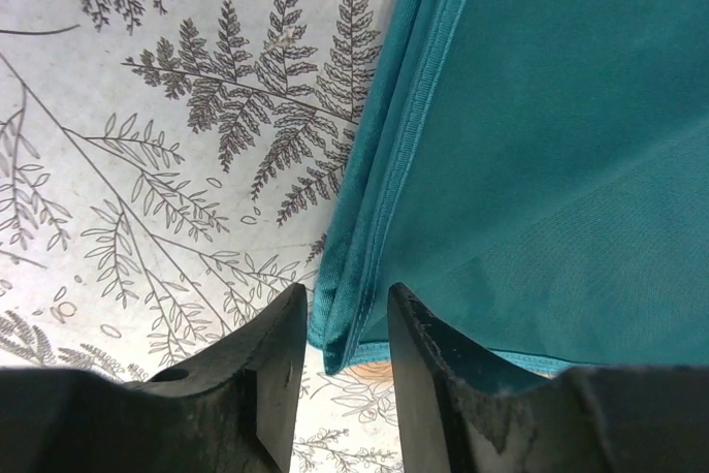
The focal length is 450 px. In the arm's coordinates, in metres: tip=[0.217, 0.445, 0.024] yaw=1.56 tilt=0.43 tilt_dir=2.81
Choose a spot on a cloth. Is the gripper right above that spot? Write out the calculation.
Cloth: pixel (561, 187)
Spot straight below the gripper: (342, 276)
Offset right in the picture ≈ 0.080 m
Offset up in the picture ≈ 0.028 m
Picture right, in the arm's axes = (cos(yaw), sin(yaw)) = (cos(1.56), sin(1.56)) = (0.011, 1.000)
Picture up, in the arm's axes = (-sin(yaw), cos(yaw)) = (-1.000, 0.011)
Move = offset right × picture right + offset up × picture up = 0.080 × (0.011, 1.000) + 0.028 × (-1.000, 0.011) = (-0.027, 0.080) m
New position = tip + move = (0.217, 0.445) + (-0.027, 0.080) = (0.190, 0.525) m
Distance to move = √((-0.027)² + 0.080²) = 0.084 m
Lined up (within 0.02 m)? 0.084 ≥ 0.02, so no
